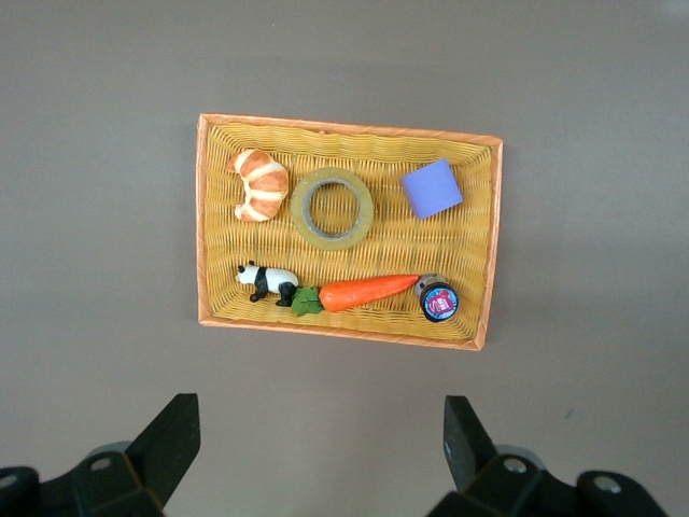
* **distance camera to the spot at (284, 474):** 67.3 cm
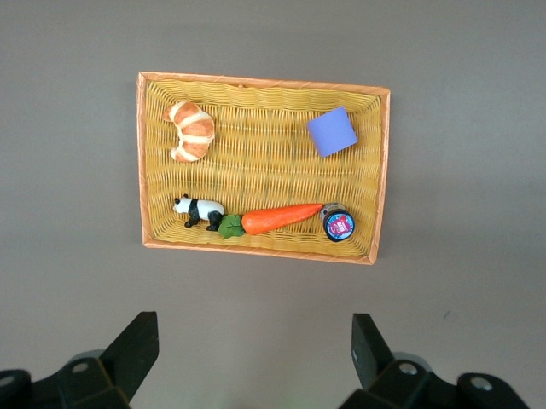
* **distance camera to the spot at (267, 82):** 50.8 cm
